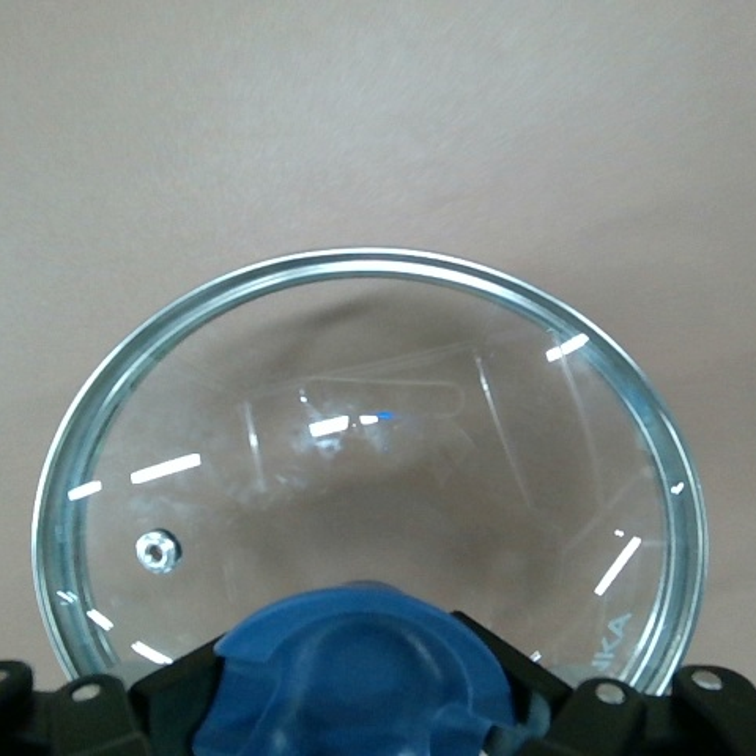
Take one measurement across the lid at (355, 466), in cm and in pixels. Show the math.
Physical size ≈ 18.1 cm
Edge pixels: (46, 461), (693, 473)
Size in the image = √((693 - 46)² + (473 - 461)²) = 647 px
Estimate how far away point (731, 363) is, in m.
0.248
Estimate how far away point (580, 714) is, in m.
0.102
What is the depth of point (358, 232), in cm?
23.3
